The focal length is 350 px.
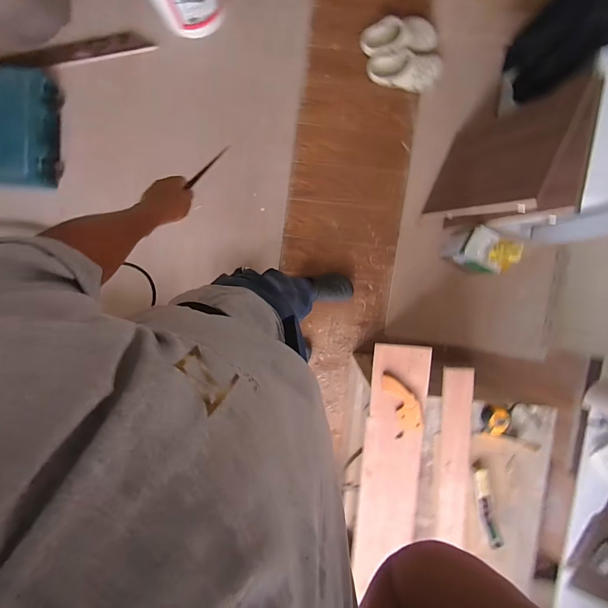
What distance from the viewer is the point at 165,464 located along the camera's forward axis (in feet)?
0.506

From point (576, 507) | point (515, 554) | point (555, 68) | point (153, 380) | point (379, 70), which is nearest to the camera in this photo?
point (153, 380)

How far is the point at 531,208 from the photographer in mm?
974

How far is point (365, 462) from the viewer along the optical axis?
944 mm

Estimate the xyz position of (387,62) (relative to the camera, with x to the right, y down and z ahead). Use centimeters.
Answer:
(30.7, -88.7, 127.5)

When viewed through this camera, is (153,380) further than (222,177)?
No

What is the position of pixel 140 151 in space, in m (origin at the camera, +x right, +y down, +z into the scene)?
(-0.605, -0.564, 1.286)

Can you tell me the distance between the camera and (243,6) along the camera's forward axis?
1331 millimetres

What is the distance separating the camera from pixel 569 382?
133.8 centimetres

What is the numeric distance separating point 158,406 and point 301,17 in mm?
1635

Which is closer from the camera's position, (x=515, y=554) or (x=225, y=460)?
(x=225, y=460)

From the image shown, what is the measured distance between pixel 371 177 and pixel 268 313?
98.4cm

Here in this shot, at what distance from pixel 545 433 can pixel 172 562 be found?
1.093 m

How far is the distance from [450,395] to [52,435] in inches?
37.08

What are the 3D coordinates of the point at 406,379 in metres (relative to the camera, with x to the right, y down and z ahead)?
(0.272, 0.198, 0.918)

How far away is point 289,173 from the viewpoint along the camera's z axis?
4.454 ft

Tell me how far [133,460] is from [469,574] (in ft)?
0.876

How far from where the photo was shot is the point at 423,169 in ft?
4.395

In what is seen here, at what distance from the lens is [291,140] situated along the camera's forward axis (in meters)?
1.347

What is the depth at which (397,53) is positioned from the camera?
4.129ft

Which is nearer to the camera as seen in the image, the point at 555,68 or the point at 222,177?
the point at 555,68

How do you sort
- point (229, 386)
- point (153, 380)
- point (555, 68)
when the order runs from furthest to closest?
point (555, 68)
point (229, 386)
point (153, 380)

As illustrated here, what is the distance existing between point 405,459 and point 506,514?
308mm
